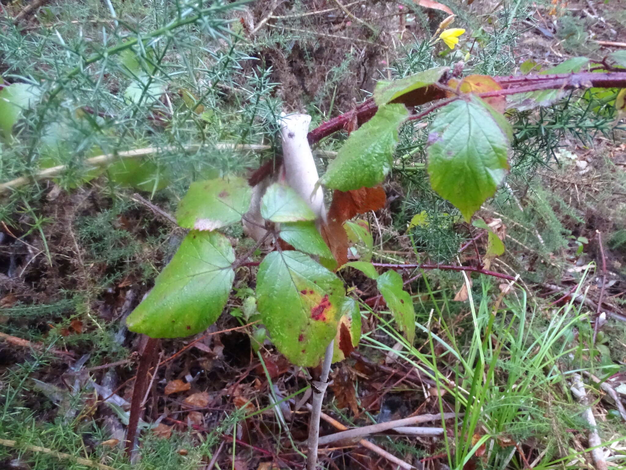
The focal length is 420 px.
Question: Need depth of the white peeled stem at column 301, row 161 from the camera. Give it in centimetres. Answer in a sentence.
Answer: The camera sees the white peeled stem at column 301, row 161 at a depth of 28.4 centimeters.

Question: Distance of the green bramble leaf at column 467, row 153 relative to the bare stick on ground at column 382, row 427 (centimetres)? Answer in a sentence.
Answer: The green bramble leaf at column 467, row 153 lies at a distance from the bare stick on ground at column 382, row 427 of about 41.1 centimeters.

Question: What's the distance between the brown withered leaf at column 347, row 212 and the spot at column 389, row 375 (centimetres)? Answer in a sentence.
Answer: In the real scene, the brown withered leaf at column 347, row 212 and the spot at column 389, row 375 are separated by 38.8 centimeters, point to point.

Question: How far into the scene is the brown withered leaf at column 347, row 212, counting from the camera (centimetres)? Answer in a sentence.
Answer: The brown withered leaf at column 347, row 212 appears at a camera distance of 30.4 centimeters.

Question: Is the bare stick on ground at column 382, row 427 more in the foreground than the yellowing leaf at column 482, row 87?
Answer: No.

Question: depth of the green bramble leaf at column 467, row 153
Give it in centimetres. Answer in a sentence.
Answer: The depth of the green bramble leaf at column 467, row 153 is 23.9 centimeters.

